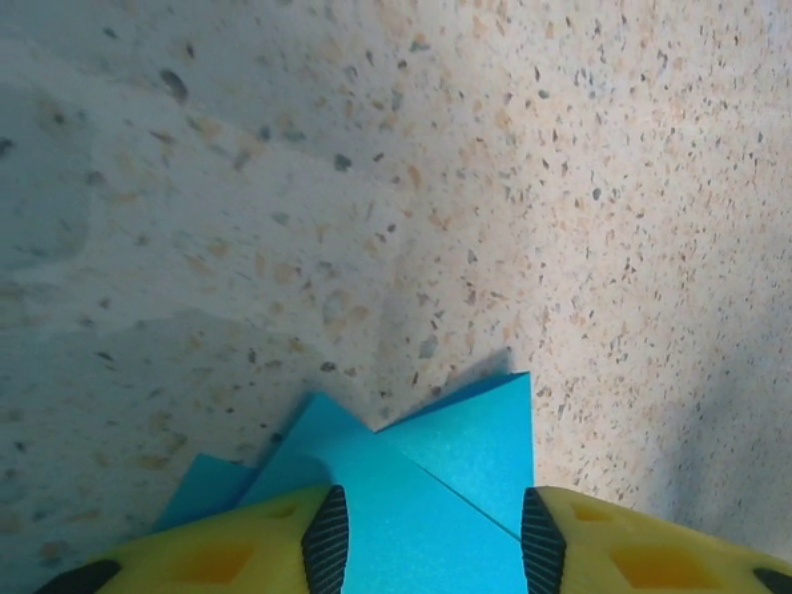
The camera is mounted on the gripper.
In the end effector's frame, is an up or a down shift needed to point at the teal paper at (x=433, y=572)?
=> down
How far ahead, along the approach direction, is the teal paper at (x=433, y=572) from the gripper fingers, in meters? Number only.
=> 0.011
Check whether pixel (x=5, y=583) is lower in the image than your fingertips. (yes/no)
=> yes
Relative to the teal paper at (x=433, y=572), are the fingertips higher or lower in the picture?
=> higher
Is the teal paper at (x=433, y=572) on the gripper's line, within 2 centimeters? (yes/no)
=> no
